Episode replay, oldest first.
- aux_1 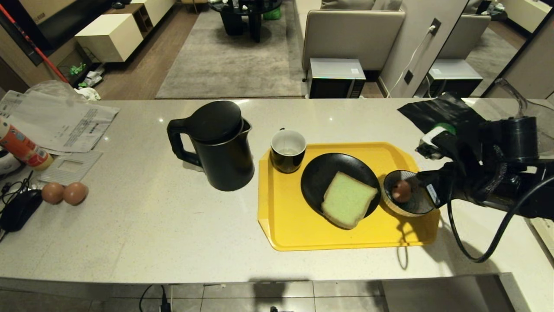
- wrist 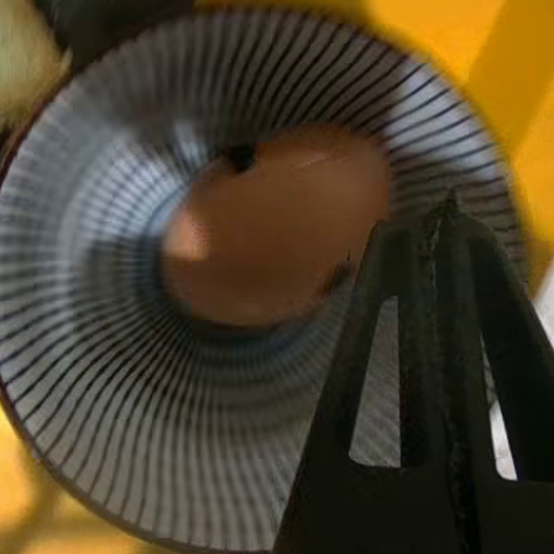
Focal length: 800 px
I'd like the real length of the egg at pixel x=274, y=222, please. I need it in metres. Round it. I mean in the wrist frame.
0.06m
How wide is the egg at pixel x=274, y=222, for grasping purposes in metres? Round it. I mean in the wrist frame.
0.04m
